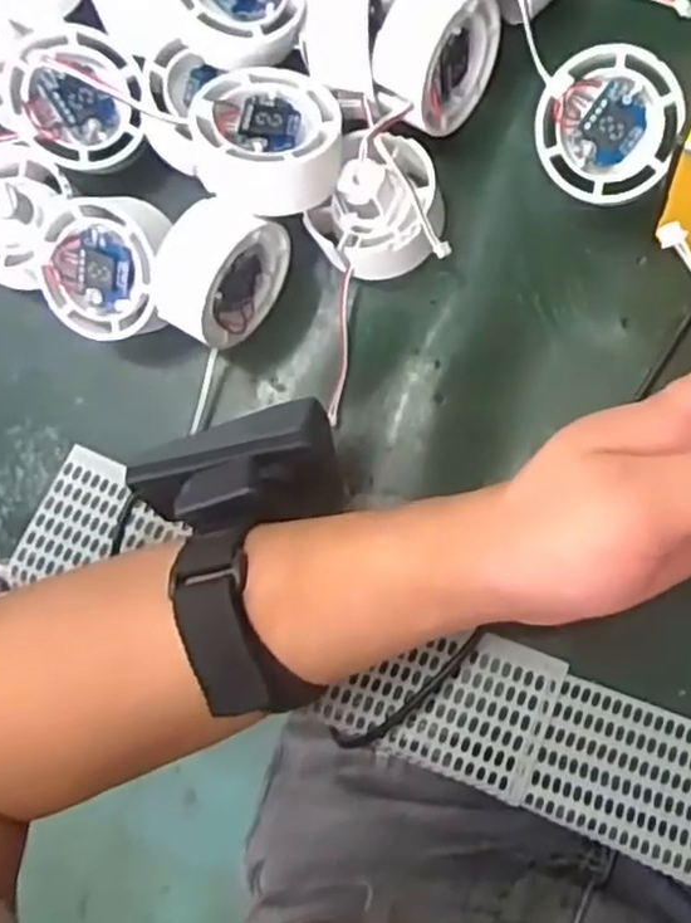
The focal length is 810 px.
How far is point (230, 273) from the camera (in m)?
0.306
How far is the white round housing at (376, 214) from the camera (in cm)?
32.1
